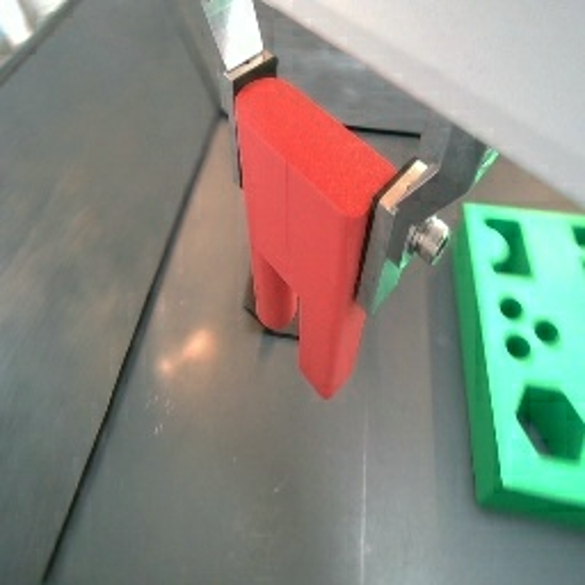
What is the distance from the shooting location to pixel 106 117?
0.43m

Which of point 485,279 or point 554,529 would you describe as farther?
point 485,279

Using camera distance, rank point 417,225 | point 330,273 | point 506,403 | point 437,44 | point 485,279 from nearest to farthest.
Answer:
point 437,44 → point 417,225 → point 330,273 → point 506,403 → point 485,279

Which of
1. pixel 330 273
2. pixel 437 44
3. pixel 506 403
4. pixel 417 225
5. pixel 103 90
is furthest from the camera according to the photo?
pixel 103 90

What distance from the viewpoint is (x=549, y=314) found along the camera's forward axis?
0.33 meters

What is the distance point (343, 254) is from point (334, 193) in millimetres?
16

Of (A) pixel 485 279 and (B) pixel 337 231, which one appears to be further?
(A) pixel 485 279

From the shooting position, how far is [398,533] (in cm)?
29.5

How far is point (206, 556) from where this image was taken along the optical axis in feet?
0.96

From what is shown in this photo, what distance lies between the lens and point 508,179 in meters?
0.48

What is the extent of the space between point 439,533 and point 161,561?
23.0cm

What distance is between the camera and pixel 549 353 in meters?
0.31

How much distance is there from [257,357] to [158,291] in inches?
5.41

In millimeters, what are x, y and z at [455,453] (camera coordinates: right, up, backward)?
(154, -108, -323)

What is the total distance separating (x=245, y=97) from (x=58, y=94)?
1.212ft

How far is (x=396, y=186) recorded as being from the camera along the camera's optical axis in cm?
10.8

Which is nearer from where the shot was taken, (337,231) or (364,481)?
(337,231)

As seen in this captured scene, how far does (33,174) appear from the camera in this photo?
1.163ft

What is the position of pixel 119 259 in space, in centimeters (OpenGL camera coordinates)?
(-18.3, 2.9, -39.3)

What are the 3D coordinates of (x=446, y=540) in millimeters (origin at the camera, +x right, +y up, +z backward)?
(132, -151, -291)

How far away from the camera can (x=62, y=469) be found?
307mm

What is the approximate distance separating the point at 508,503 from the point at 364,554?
0.12m

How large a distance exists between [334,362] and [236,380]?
0.21 metres
